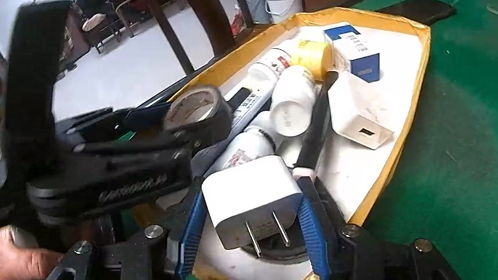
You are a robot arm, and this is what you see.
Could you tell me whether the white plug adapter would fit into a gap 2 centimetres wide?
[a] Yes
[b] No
b
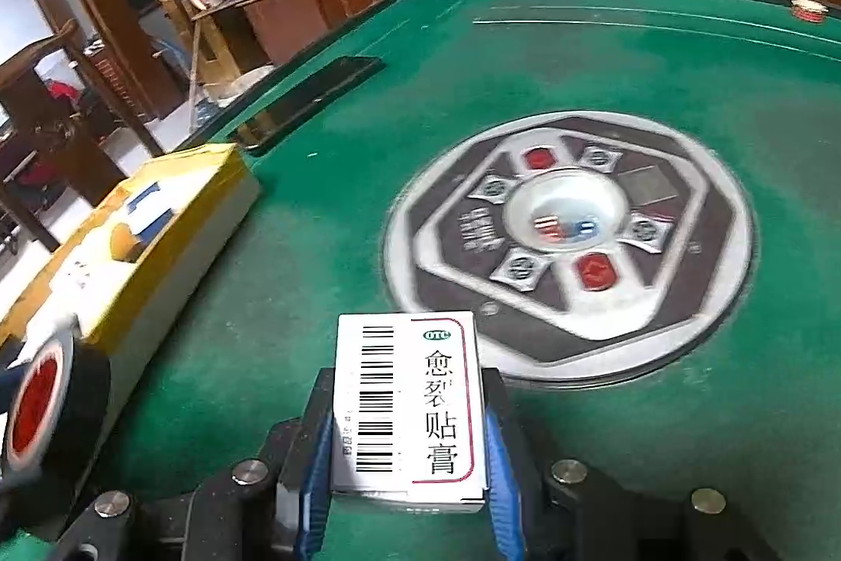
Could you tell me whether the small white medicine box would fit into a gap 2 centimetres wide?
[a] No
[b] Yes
a
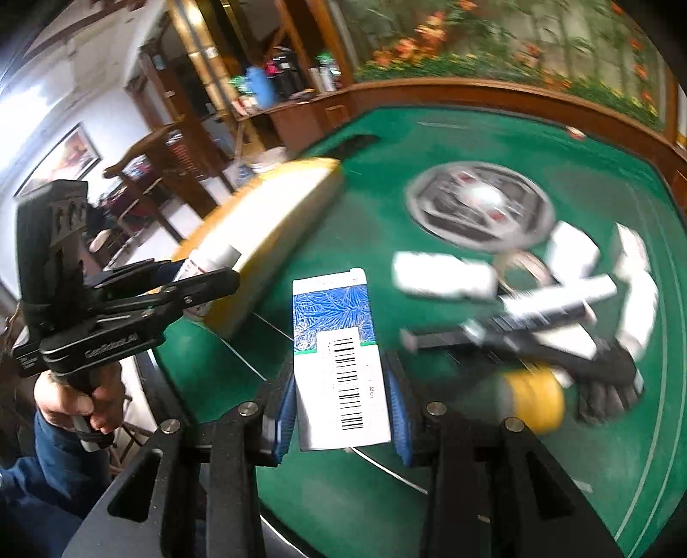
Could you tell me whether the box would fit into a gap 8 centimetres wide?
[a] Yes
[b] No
a
